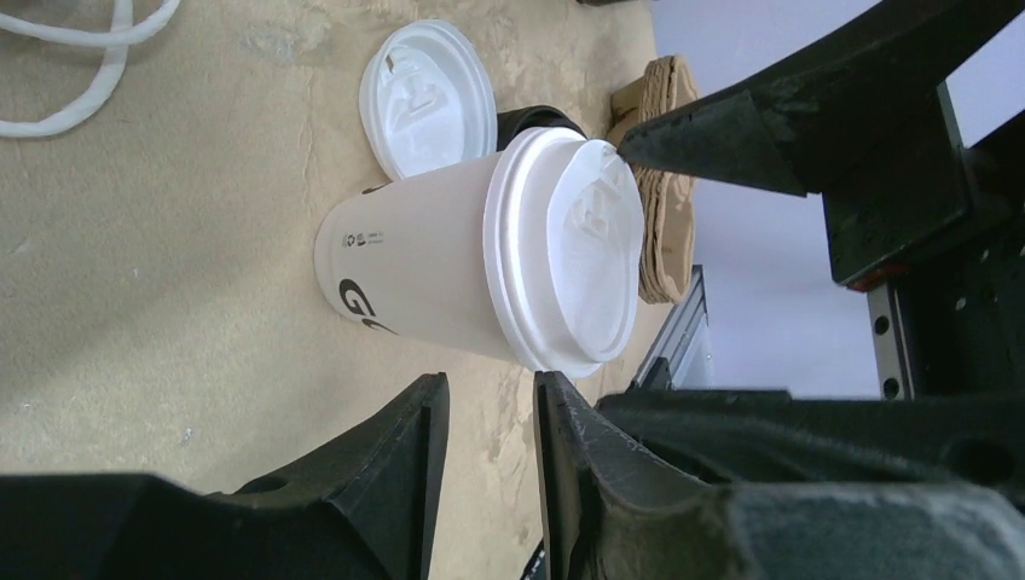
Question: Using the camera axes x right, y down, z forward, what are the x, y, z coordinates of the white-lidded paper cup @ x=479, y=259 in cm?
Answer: (-1.3, -1.1, 16.0)

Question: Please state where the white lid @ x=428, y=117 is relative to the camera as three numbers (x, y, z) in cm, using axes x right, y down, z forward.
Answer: (-4.8, -9.3, 27.2)

